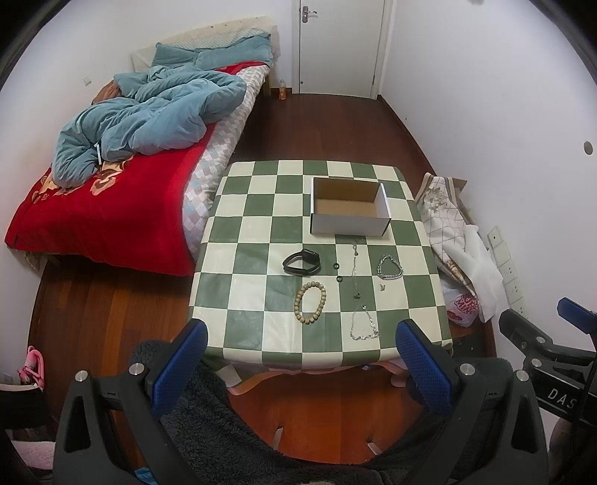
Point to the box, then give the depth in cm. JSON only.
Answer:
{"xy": [349, 207], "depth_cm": 58.0}

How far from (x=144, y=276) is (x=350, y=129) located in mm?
1760

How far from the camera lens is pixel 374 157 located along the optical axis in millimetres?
1437

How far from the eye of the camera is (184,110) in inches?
21.73

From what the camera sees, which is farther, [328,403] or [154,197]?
[328,403]

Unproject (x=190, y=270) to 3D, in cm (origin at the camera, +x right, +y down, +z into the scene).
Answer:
(-37.3, 5.9, 71.0)

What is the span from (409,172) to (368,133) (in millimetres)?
523

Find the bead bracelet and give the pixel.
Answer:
(310,302)

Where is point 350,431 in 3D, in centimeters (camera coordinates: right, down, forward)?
(18.2, 65.0, 63.6)

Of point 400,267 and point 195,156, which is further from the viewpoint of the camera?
point 195,156

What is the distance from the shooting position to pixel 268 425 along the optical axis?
2.123 ft

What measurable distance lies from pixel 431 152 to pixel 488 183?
62.0cm

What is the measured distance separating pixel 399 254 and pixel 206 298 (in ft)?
1.48

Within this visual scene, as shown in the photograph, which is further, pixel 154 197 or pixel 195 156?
pixel 195 156

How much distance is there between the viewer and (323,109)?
1813 mm

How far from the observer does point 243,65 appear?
4.260 feet

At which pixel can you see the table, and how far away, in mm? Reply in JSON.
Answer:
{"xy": [239, 261], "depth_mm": 494}

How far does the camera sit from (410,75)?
127.5cm

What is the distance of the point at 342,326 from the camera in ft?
1.39

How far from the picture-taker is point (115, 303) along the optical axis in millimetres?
854
